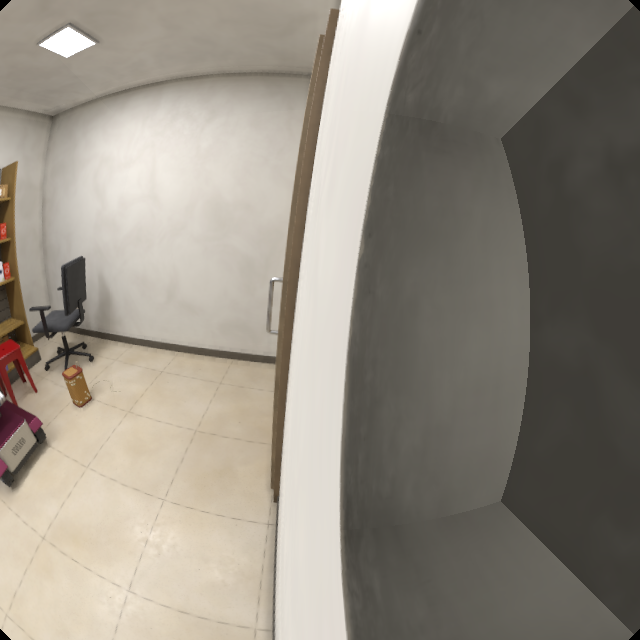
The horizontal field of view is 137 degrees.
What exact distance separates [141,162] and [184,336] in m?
1.68

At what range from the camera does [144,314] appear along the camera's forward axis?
87.37 inches

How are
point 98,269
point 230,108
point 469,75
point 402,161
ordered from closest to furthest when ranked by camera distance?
1. point 469,75
2. point 402,161
3. point 230,108
4. point 98,269

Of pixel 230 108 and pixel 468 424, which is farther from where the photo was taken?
pixel 230 108

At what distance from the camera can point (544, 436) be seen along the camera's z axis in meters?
0.08

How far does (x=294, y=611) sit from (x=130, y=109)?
298.1 centimetres

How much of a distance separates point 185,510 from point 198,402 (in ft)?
2.96

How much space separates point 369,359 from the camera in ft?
1.13

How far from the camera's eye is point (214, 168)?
179.4cm

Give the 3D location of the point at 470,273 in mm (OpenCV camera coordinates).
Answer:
(93, -29, 147)

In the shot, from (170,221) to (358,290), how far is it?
7.017ft

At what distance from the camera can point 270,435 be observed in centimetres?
164.4

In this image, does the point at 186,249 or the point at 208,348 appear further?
the point at 208,348

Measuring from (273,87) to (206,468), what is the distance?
2751 mm

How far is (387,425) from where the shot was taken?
0.25 meters

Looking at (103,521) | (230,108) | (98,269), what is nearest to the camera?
(103,521)

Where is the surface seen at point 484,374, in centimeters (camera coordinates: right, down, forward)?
(9.0, 3.0, 12.5)

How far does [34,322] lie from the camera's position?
181.7 centimetres

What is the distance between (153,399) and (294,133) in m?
2.32

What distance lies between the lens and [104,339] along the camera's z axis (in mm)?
2275

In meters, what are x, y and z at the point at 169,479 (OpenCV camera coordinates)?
(-0.841, 0.891, 1.146)

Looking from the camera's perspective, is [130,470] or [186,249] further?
[186,249]

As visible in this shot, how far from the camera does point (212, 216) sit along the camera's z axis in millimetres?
1945
